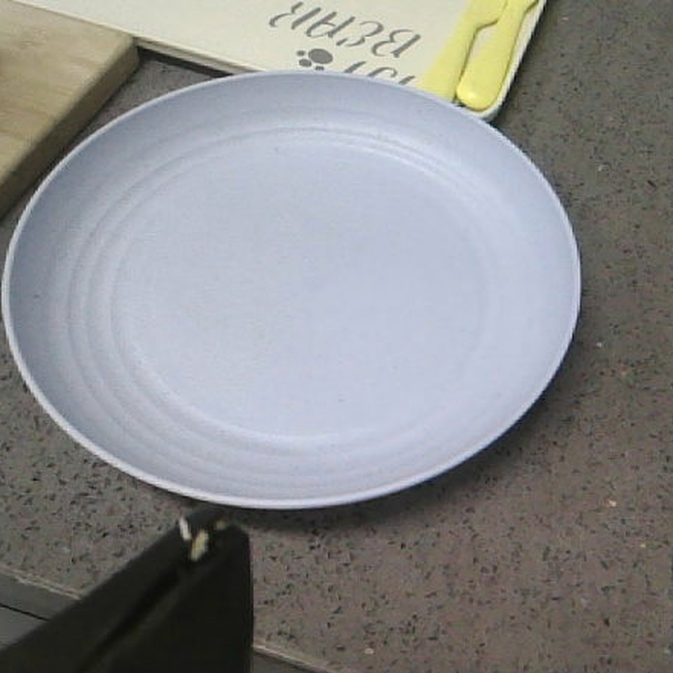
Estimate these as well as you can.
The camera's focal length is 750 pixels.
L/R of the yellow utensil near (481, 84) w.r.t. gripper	Right.
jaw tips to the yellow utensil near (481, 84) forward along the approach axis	34 cm.
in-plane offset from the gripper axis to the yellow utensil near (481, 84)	1 cm to the right, 6 cm up.
